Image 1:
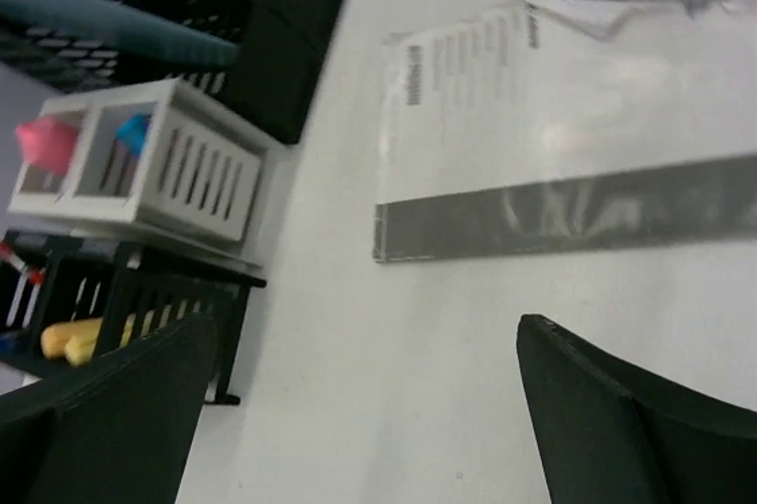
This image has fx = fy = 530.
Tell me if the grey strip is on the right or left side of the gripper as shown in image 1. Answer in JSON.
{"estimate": "right"}

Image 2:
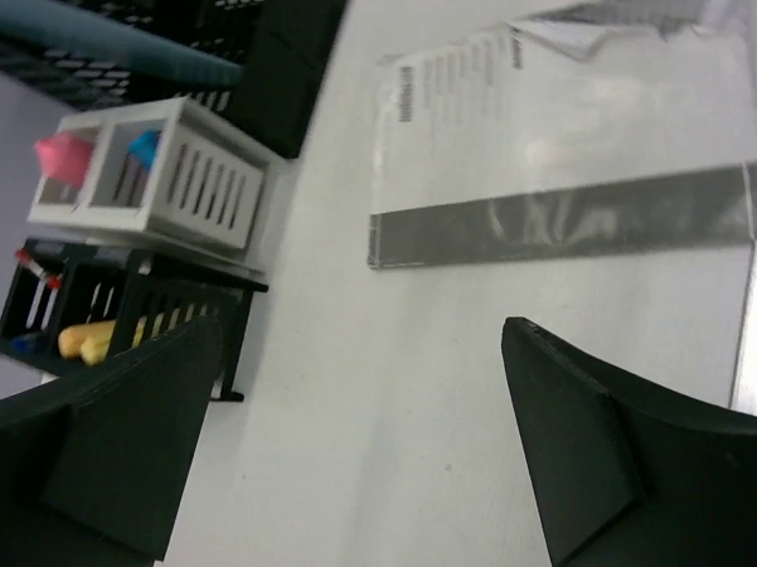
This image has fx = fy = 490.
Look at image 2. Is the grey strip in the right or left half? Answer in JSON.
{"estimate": "right"}

